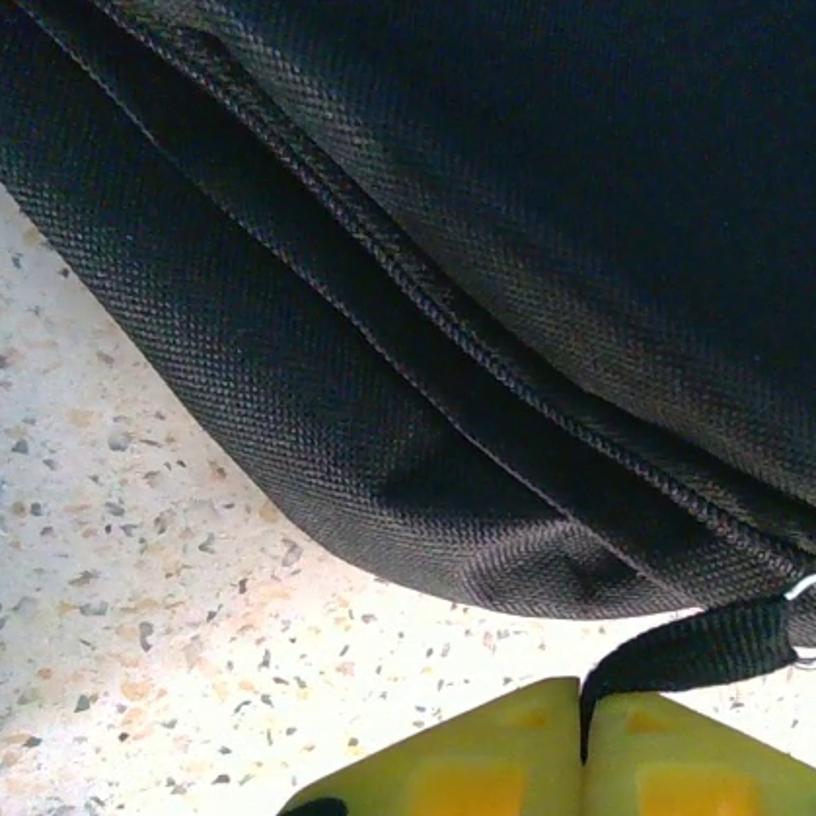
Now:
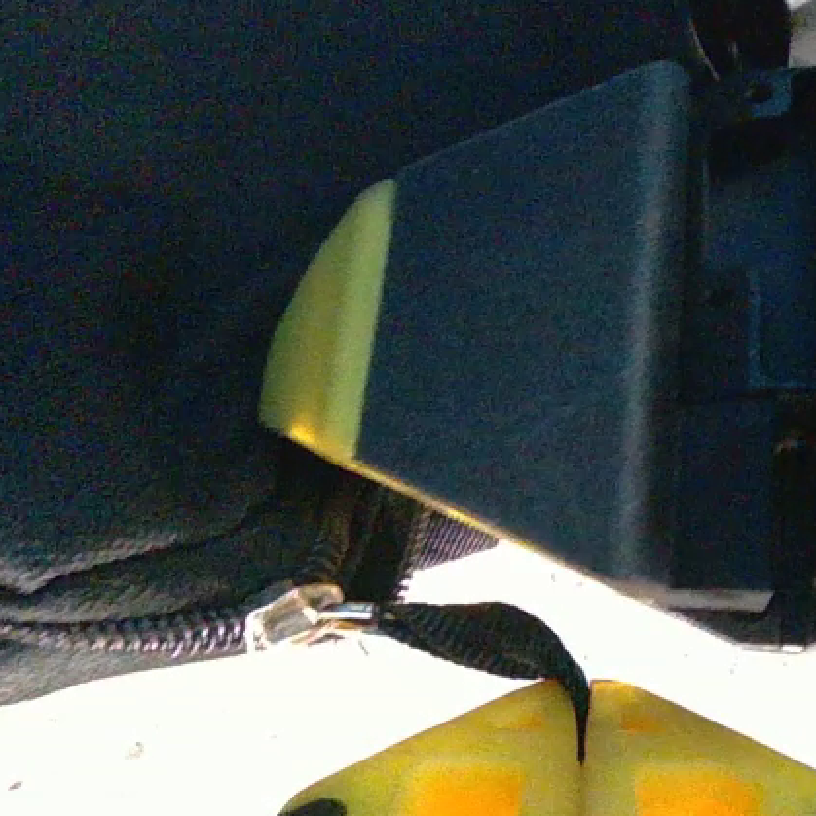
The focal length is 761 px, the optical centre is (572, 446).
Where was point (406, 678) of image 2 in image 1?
out of view
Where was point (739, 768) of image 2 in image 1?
on the gripper
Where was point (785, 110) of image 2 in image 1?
out of view
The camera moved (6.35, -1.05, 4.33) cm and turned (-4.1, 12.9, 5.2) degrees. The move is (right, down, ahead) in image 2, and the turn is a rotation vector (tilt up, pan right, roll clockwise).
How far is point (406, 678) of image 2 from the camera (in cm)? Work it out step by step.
Same point in image 1: out of view, so can't triangulate
Estimated depth ≈ 17.0 cm
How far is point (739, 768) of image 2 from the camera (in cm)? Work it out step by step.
Same point in image 1: it moves with the camera, so can't triangulate
Estimated depth ≈ 7.0 cm
